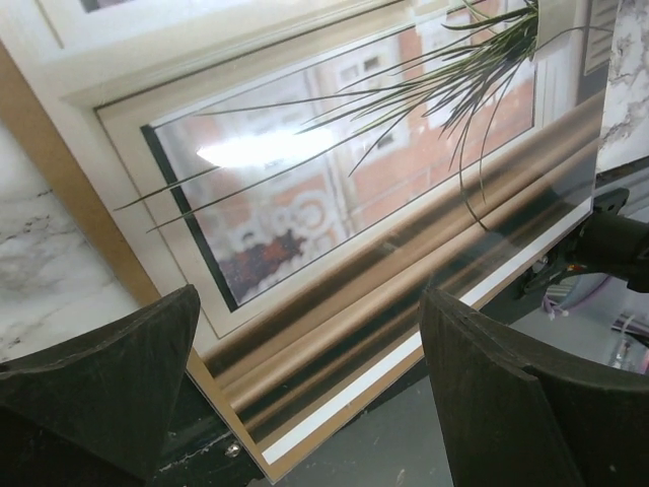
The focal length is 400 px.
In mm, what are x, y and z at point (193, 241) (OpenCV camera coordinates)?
(-62, -3, 185)

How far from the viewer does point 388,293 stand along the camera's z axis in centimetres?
28.0

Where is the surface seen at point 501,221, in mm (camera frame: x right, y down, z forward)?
(146, -22, 331)

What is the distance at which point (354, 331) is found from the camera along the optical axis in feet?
0.898

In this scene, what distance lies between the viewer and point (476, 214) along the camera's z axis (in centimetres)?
30.6

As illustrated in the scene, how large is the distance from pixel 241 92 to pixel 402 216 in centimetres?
13.1

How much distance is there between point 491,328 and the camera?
3.93 inches

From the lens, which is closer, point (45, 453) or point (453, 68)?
point (45, 453)

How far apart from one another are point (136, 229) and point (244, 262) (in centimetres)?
5.5

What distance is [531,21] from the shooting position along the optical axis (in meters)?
0.263

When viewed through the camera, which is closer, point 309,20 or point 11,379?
point 11,379

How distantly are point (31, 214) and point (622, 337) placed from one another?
2.860 feet

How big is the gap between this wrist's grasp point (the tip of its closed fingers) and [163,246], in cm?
7.6

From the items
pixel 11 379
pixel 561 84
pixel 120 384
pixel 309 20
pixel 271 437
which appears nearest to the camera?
pixel 11 379

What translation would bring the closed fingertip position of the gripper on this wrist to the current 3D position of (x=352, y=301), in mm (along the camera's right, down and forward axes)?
(23, 16, 112)

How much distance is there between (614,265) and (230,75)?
0.415m

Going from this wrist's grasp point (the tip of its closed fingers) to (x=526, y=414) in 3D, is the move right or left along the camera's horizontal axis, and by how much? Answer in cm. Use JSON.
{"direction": "right", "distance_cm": 4.2}

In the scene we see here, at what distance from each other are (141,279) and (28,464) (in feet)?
0.390

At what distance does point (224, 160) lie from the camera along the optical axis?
0.178 metres

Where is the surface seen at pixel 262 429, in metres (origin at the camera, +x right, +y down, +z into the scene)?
(-0.042, 0.118, 0.258)

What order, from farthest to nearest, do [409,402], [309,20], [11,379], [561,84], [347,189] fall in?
[409,402], [561,84], [347,189], [309,20], [11,379]

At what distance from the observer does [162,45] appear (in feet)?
0.484

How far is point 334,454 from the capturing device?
32.5 centimetres

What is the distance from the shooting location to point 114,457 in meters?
0.088

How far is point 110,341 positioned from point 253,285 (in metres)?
0.122

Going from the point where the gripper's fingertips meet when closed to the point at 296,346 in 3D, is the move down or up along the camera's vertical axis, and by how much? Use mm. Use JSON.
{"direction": "down", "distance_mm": 42}

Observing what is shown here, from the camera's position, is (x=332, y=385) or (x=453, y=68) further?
(x=332, y=385)
